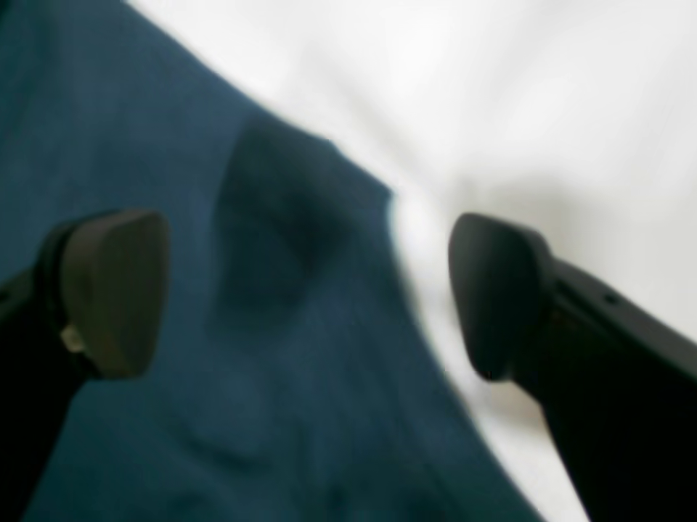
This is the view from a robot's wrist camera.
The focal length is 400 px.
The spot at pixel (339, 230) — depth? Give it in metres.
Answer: Maybe 0.147 m.
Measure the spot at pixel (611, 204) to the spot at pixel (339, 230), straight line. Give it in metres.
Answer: About 0.084 m apart.
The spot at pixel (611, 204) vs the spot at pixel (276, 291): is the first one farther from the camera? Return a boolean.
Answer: false
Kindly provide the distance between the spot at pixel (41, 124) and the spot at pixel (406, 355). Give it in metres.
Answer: I get 0.201 m.
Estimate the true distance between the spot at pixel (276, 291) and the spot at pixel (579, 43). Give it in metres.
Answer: Around 0.128 m, point to point.
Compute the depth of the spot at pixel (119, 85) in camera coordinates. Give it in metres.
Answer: It's 0.174 m away.
